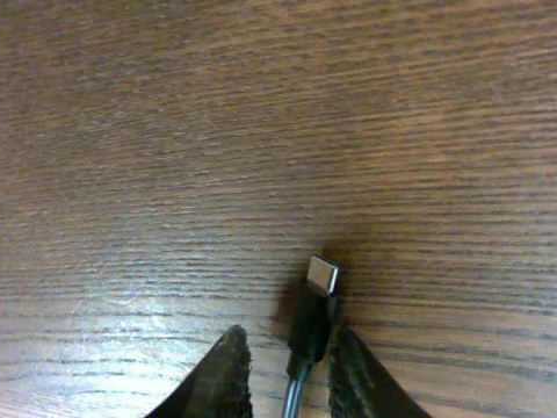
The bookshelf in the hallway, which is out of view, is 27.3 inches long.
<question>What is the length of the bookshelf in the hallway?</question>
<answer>The bookshelf in the hallway is 27.3 inches long.</answer>
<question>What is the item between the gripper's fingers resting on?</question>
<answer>It is resting on a brown wood-grain surface.</answer>
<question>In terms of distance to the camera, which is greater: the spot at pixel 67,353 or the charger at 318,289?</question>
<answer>spot at pixel 67,353</answer>
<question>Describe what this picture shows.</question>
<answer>A black cable with a metal-tipped plug lies on a dark wood-grain surface, with the two black fingers of a gripper on either side of it.</answer>
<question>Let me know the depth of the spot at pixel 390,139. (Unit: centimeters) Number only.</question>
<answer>9.0</answer>
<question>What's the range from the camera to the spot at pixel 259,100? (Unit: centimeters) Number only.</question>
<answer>9.9</answer>
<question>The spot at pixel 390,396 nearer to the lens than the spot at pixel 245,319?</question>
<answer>yes</answer>
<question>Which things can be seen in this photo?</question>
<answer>A black cable with a metal-tipped connector, two dark gripper fingers and a brown wood-grain surface are in view.</answer>
